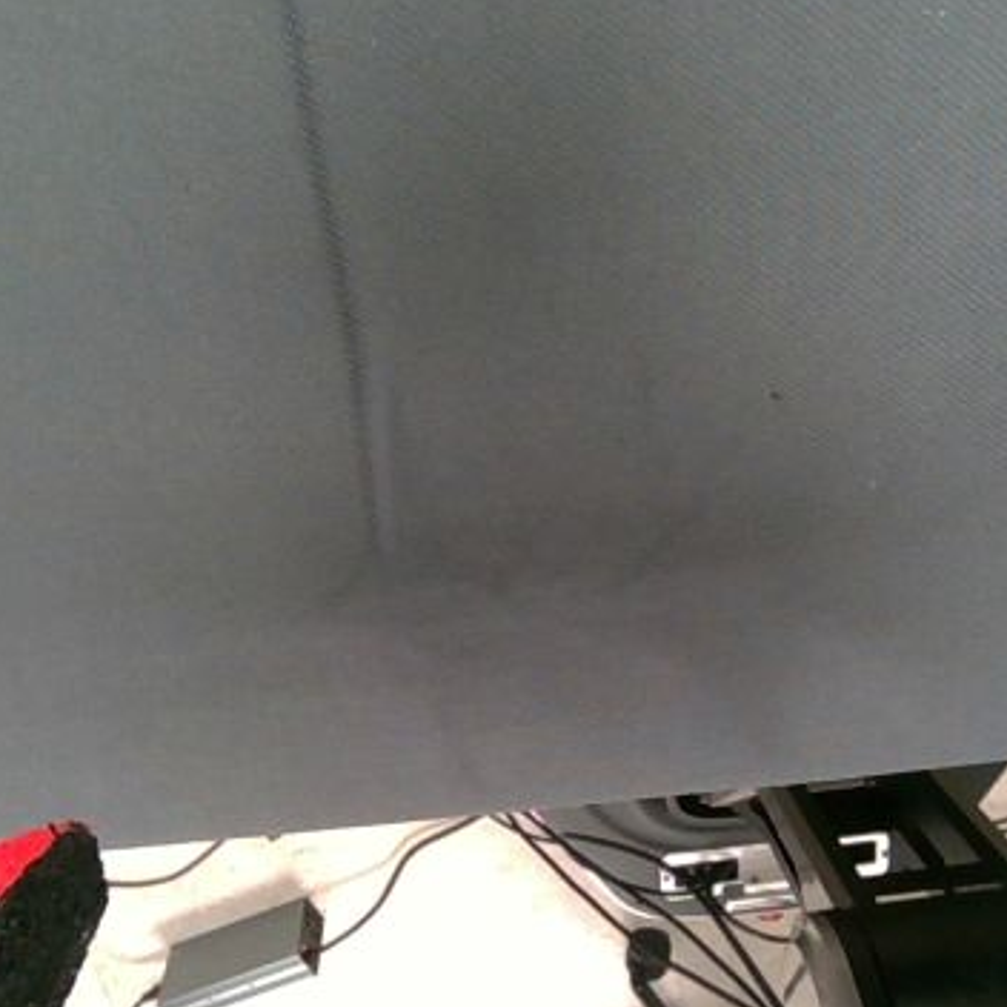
Input: Measure the small grey box at (267,951) for me, longest side.
Output: 0.22 m
Input: I need the width of the small grey box at (267,951).
Output: 0.10 m
Input: From this vantage point, how far off is the small grey box at (267,951)?
Output: 1.39 m
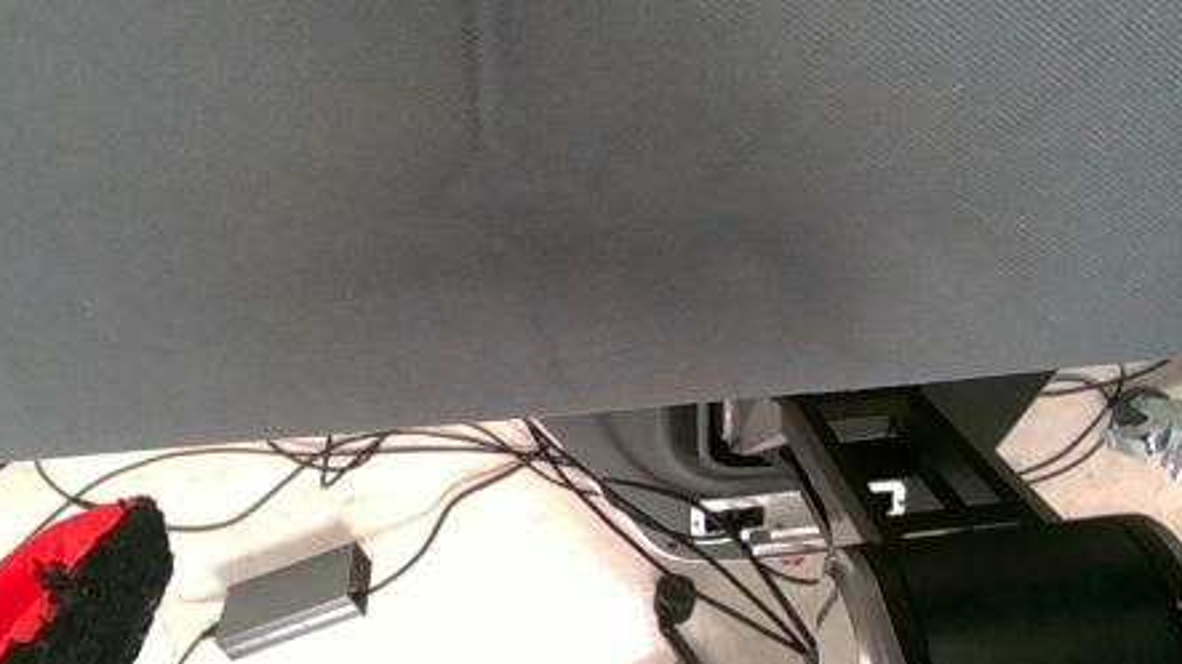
Input: From this vantage point, how far off is the small grey box at (276,606)?
Output: 1.40 m
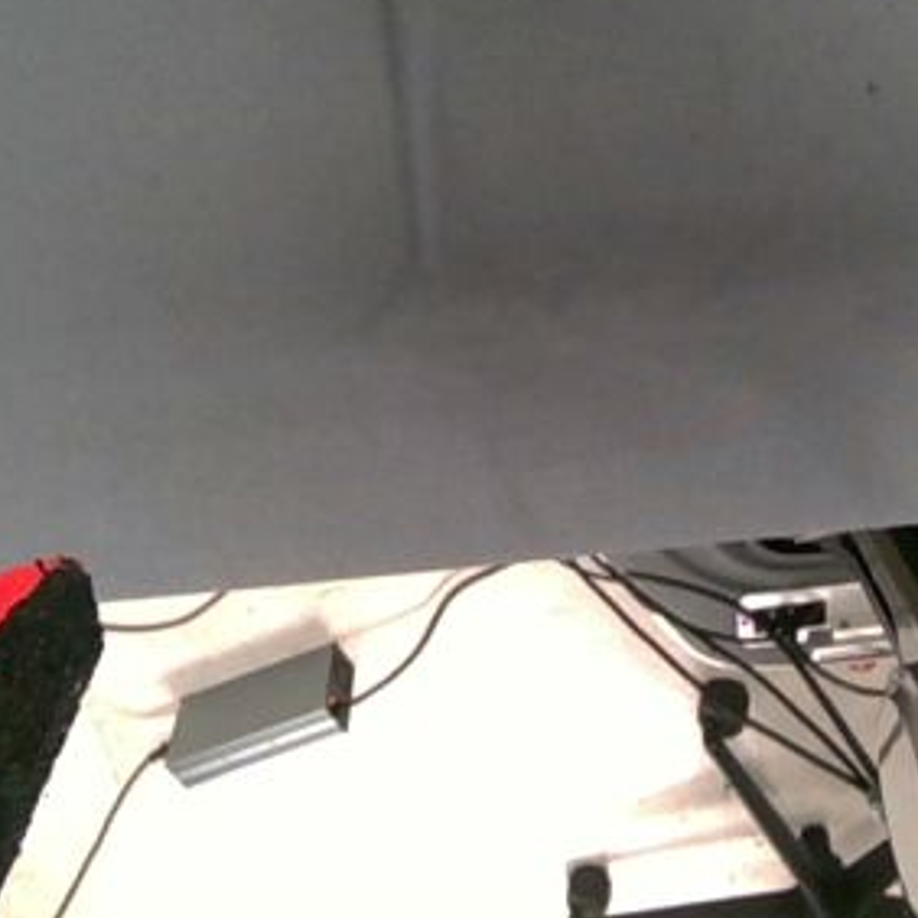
Input: From this vantage point, how far off is the small grey box at (284,704)?
Output: 1.40 m
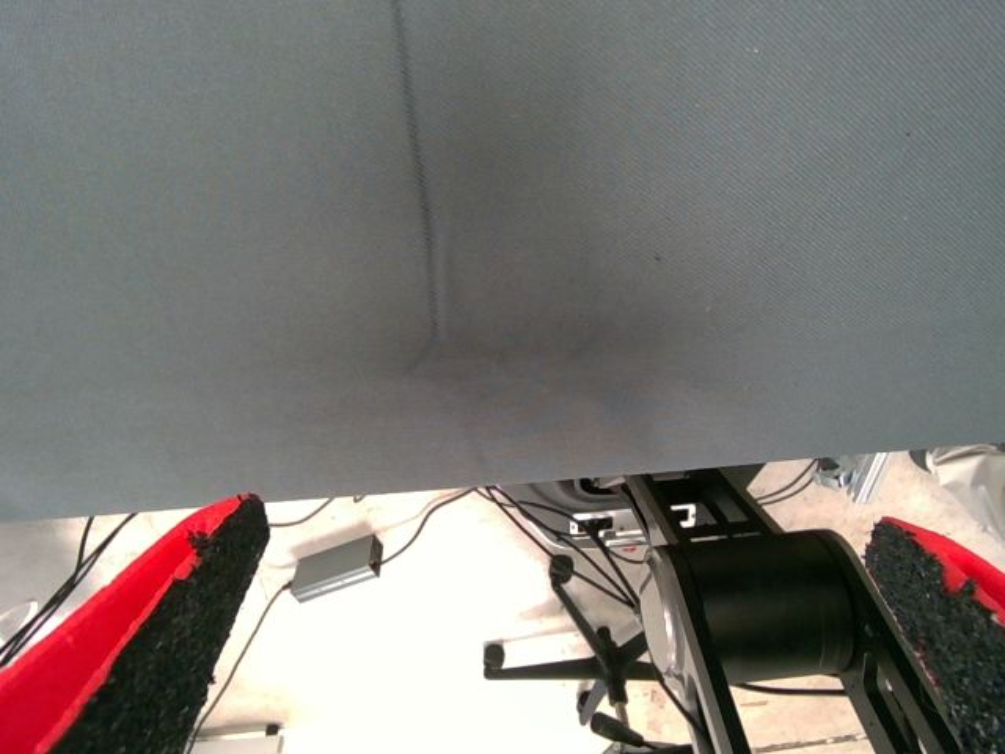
Input: From this vantage point, how far off is the small grey box at (333,569)?
Output: 1.40 m
